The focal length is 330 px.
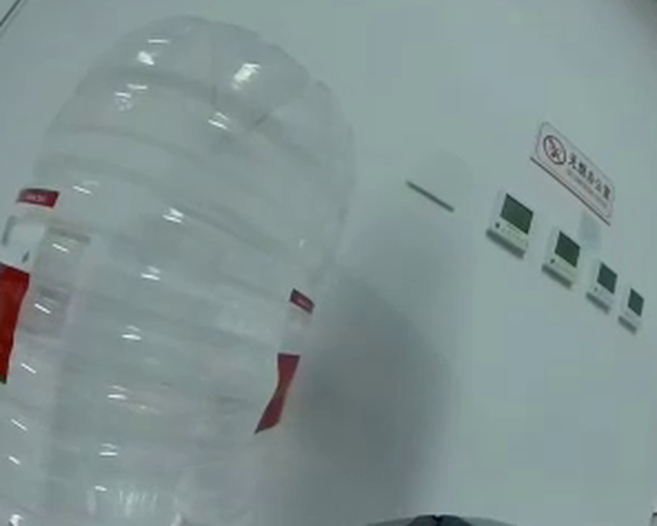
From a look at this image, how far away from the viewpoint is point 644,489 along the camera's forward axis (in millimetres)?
430

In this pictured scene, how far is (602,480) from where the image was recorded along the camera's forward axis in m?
0.422

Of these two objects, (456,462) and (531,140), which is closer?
(456,462)

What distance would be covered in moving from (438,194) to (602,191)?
41.2cm

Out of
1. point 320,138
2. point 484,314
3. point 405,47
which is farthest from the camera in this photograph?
point 405,47

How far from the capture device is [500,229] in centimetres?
49.5

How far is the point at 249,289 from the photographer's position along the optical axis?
0.197 meters

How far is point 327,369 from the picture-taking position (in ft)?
1.346

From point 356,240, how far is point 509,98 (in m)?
0.419

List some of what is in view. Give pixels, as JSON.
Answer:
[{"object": "big clear bottle", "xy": [149, 307]}]

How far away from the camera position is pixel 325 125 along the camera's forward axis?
9.29 inches

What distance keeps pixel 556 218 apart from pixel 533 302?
174mm

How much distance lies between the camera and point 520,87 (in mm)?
578

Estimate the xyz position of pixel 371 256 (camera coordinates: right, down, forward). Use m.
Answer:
(0.056, -0.010, 0.452)

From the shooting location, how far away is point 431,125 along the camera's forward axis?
51.4cm

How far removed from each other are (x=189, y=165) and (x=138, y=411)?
4.97 inches

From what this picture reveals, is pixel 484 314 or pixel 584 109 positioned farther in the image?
pixel 584 109

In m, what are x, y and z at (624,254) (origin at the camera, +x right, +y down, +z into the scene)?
(0.616, -0.059, 0.545)
